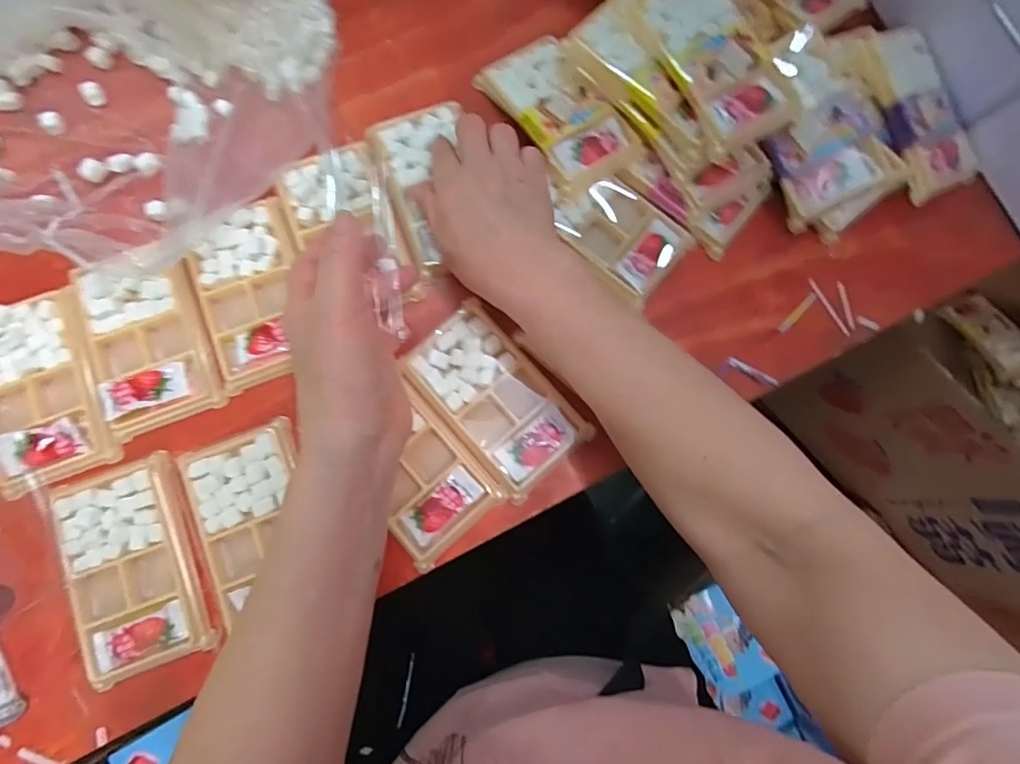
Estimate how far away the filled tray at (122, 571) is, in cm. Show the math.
Edges: (107, 472), (157, 666)
True span ≈ 13.5 cm
Span in pixels = sqrt((157 - 107)^2 + (666 - 472)^2) = 200 px
Focal length ≈ 510 px
Depth = focal length * true span / span in pixels = 510 * 13.5 / 200 = 34.4 cm
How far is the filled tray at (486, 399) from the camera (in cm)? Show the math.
Edges: (431, 333), (553, 467)
True span ≈ 13.3 cm
Span in pixels = sqrt((553 - 431)^2 + (467 - 333)^2) = 181 px
Depth = focal length * true span / span in pixels = 510 * 13.3 / 181 = 37.5 cm
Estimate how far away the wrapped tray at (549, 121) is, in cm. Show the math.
Edges: (512, 53), (610, 176)
True span ≈ 12.4 cm
Span in pixels = sqrt((610 - 512)^2 + (176 - 53)^2) = 157 px
Depth = focal length * true span / span in pixels = 510 * 12.4 / 157 = 40.3 cm
